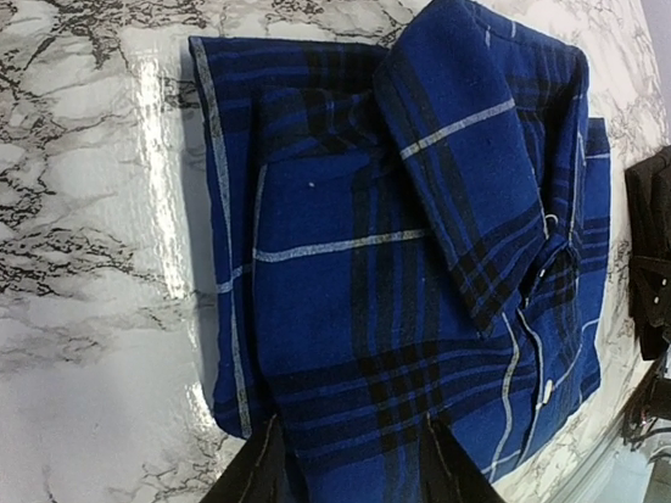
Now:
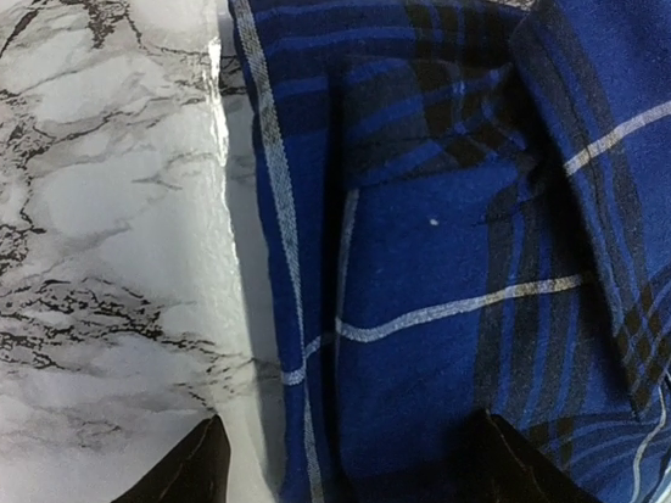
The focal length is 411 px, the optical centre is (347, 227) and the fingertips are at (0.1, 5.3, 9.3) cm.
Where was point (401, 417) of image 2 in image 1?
[300, 328]
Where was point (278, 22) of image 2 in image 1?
[222, 62]
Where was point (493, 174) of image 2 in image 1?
[353, 159]
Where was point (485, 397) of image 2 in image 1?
[359, 316]
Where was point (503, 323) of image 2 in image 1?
[368, 261]
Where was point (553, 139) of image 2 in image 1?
[393, 136]
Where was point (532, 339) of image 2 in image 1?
[390, 273]
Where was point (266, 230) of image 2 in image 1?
[210, 189]
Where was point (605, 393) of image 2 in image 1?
[456, 321]
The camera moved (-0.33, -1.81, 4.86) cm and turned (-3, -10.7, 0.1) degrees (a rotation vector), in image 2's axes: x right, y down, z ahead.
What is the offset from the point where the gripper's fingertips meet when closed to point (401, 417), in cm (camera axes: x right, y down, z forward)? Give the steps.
Match in image 1: (300, 328)
Lens distortion: too large to triangulate
Depth by eye ≈ 8.5 cm
Right of the camera ≈ 1.2 cm
Down from the camera ≈ 4.2 cm
Offset = (right, down, depth) - fingertips = (1.2, 4.2, 8.5) - (0.1, 5.3, 9.3) = (1.1, -1.1, -0.8) cm
Between the fingers? maybe
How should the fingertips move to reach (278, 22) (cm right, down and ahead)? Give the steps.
Match in image 1: (222, 62)
Lens distortion: too large to triangulate
Depth by eye ≈ 7.5 cm
Right of the camera ≈ -1.4 cm
Down from the camera ≈ -4.1 cm
Offset = (right, down, depth) - fingertips = (-1.4, -4.1, 7.5) - (0.1, 5.3, 9.3) = (-1.5, -9.4, -1.8) cm
Between the fingers? no
